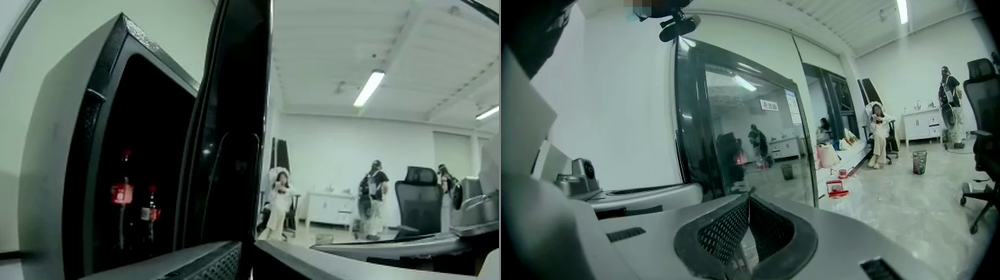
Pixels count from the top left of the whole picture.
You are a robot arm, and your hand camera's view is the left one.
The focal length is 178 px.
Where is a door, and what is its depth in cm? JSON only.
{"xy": [232, 125], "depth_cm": 11.0}
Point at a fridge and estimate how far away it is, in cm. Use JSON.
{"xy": [96, 170], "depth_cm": 16.5}
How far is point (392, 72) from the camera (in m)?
2.521
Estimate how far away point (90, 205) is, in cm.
15.8
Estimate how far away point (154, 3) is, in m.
0.911
